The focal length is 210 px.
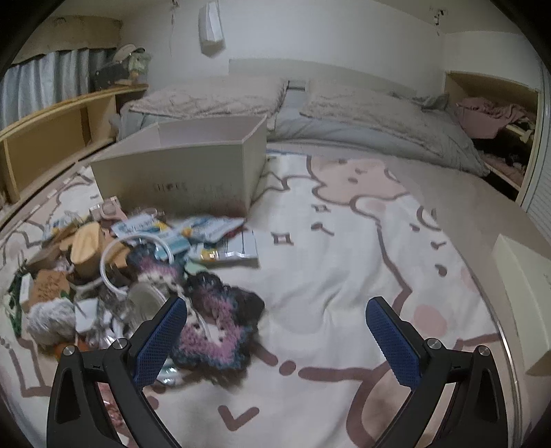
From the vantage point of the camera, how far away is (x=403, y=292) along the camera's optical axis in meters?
0.204

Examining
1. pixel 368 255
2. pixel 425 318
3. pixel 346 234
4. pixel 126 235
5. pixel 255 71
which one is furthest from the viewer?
pixel 255 71

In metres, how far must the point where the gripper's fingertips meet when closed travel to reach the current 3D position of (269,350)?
0.064

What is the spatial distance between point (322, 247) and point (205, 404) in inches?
8.51

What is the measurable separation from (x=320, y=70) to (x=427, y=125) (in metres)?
0.646

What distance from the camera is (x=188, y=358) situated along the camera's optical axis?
0.415 feet

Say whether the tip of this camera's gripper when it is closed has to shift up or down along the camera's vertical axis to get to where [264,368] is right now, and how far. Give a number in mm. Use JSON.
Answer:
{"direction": "down", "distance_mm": 66}

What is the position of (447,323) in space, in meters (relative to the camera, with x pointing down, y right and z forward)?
(0.094, 0.185, 0.162)

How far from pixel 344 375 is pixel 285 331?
65 millimetres

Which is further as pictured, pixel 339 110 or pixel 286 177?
pixel 339 110

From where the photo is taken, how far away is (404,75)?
2.806 ft

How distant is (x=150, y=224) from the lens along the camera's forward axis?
23.5 centimetres

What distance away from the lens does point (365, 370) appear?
0.138m

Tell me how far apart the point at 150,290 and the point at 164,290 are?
0.036 ft

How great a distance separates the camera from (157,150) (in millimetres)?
250

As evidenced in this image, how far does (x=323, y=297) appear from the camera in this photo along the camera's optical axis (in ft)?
0.665

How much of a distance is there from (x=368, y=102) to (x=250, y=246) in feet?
2.989

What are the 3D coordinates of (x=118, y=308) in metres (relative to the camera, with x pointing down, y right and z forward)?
(0.062, -0.137, 0.139)

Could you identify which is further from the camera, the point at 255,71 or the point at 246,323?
the point at 255,71

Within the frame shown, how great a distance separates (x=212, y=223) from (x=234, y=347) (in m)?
0.161

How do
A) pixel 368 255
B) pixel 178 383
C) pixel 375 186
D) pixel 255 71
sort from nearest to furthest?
pixel 178 383, pixel 368 255, pixel 375 186, pixel 255 71

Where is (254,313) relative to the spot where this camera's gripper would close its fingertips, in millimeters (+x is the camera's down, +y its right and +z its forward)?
(31, -21, 48)

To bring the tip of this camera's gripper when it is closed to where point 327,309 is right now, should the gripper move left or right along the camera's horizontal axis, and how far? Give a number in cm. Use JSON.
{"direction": "right", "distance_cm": 4.7}

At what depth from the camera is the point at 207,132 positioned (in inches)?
18.62

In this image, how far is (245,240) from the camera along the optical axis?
0.253 metres

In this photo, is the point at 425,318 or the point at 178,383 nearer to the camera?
the point at 178,383

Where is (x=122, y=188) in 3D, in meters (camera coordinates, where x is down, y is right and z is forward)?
(-0.084, -0.270, 0.293)
